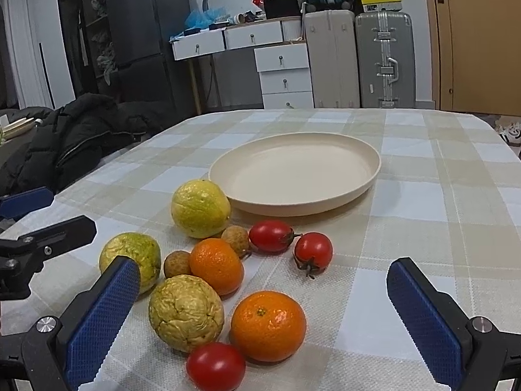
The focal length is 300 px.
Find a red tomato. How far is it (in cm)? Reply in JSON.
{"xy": [270, 236], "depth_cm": 24.1}
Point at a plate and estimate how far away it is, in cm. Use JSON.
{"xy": [289, 174], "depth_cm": 37.7}
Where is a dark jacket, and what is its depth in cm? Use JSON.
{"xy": [91, 128], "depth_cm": 81.5}
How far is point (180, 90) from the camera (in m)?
2.34
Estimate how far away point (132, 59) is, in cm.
225.1
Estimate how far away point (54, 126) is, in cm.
75.2
